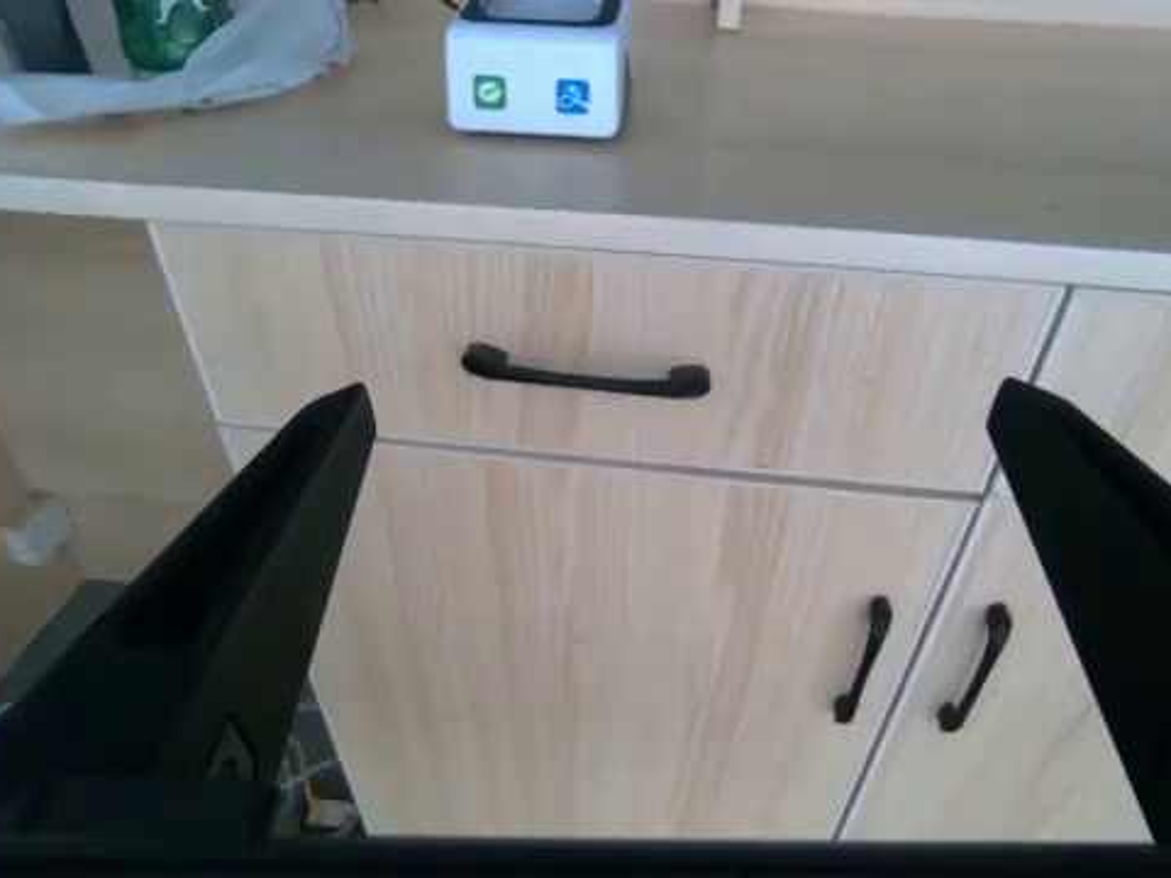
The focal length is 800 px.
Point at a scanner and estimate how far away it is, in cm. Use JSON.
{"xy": [540, 69], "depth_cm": 40.3}
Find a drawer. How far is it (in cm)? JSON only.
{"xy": [584, 376], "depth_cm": 39.8}
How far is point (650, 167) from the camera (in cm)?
40.5
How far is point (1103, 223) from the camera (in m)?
0.37
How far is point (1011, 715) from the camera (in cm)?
57.5
